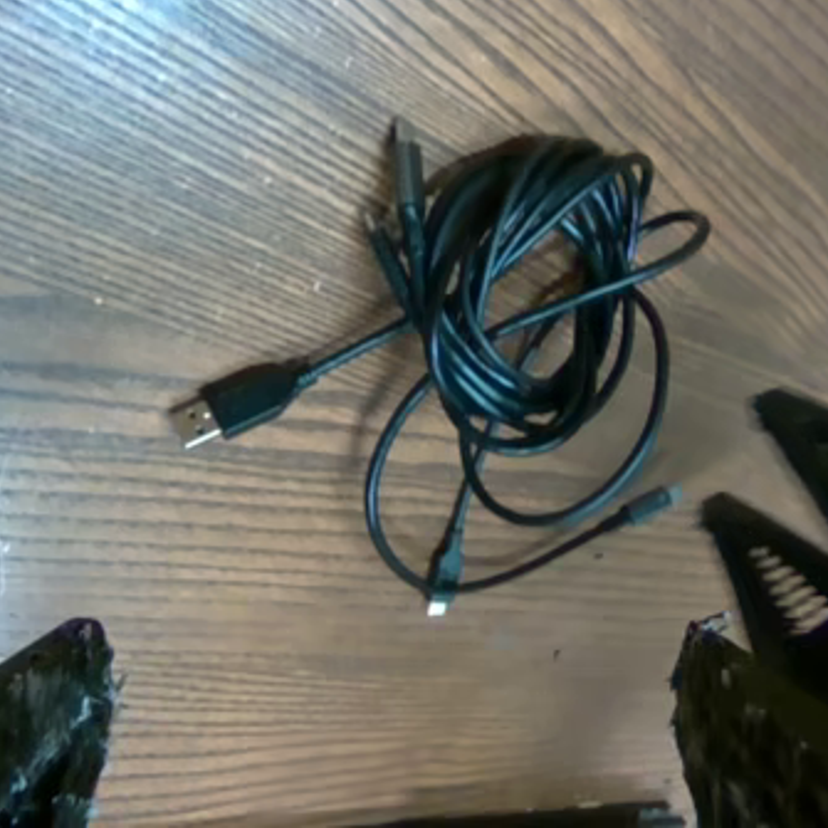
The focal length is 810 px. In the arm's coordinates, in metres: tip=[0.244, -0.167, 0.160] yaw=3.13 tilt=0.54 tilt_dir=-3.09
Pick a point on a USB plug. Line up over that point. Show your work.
USB plug: pixel (233, 404)
Spot straight below the gripper: (96, 285)
Error right in the image ≈ 0.036 m
Error up in the image ≈ -0.045 m
Image right, in the arm's axes = (cos(yaw), sin(yaw)) = (cos(3.13), sin(3.13)) = (-1.000, 0.012)
Image up, in the arm's axes = (-sin(yaw), cos(yaw)) = (-0.012, -1.000)
Move = error right * image right + error up * image up = 0.036 * (-1.000, 0.012) + (-0.045) * (-0.012, -1.000) = (-0.035, 0.045) m
Goal = tip + move = (0.244, -0.167) + (-0.035, 0.045) = (0.209, -0.122) m
Distance to move = sqrt((-0.035)^2 + 0.045^2) = 0.057 m
Lined up before moving (within 0.02 m)? 0.057 >= 0.02, so no
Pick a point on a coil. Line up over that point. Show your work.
Coil: pixel (530, 310)
Spot straight below the gripper: (96, 285)
Error right in the image ≈ 0.148 m
Error up in the image ≈ -0.027 m
Image right, in the arm's axes = (cos(yaw), sin(yaw)) = (cos(3.13), sin(3.13)) = (-1.000, 0.012)
Image up, in the arm's axes = (-sin(yaw), cos(yaw)) = (-0.012, -1.000)
Move = error right * image right + error up * image up = 0.148 * (-1.000, 0.012) + (-0.027) * (-0.012, -1.000) = (-0.148, 0.029) m
Goal = tip + move = (0.244, -0.167) + (-0.148, 0.029) = (0.096, -0.138) m
Distance to move = sqrt((-0.148)^2 + 0.029^2) = 0.151 m
Lined up before moving (within 0.02 m)? 0.151 >= 0.02, so no
